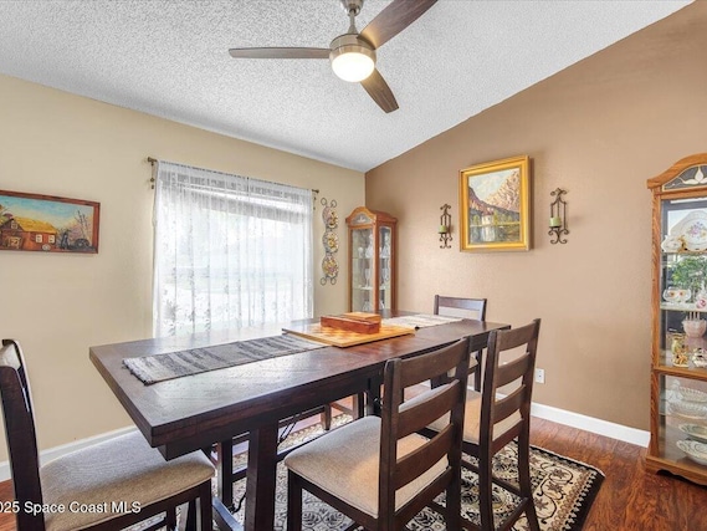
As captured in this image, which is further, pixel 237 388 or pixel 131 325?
pixel 131 325

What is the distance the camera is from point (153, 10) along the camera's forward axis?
189 cm

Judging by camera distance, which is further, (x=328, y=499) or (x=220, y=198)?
(x=220, y=198)

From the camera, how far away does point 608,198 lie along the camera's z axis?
2.55m

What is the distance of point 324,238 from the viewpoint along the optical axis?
12.8ft

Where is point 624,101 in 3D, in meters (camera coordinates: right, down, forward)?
(1.94, -1.17, 2.48)

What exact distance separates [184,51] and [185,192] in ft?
3.42

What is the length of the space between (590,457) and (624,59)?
109 inches

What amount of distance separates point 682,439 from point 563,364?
0.81 metres

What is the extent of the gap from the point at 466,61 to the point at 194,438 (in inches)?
109

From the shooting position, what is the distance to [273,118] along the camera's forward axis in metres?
3.00

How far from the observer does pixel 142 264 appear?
2704 millimetres

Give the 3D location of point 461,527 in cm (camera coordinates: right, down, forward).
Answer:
(41, 99, 134)

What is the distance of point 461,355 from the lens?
1.21m

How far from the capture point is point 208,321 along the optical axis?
297 centimetres

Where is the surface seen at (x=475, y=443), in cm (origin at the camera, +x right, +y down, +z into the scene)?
(51, 74, 148)

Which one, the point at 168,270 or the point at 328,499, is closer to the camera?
the point at 328,499

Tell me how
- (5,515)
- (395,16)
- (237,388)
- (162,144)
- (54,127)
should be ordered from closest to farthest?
(237,388)
(395,16)
(5,515)
(54,127)
(162,144)

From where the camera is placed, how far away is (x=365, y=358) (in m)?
1.38

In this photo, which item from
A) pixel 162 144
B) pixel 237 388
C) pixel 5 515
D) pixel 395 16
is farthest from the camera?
pixel 162 144

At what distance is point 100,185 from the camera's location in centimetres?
253

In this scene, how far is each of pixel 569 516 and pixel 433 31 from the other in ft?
9.24

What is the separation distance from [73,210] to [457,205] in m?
2.99
